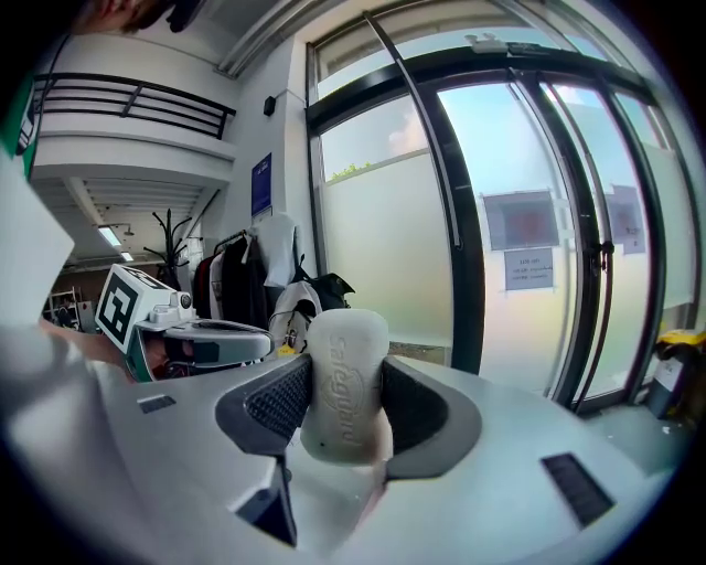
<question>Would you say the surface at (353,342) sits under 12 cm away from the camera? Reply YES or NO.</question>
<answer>YES</answer>
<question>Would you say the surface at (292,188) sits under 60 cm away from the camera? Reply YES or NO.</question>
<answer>NO</answer>
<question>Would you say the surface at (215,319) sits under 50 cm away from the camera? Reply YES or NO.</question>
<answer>NO</answer>
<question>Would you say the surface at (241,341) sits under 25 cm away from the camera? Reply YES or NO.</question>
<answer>YES</answer>
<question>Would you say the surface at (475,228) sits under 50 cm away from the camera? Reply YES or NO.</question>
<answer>NO</answer>
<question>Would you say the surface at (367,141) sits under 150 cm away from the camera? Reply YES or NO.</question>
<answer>YES</answer>
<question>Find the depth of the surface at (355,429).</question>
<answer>8.1 cm</answer>
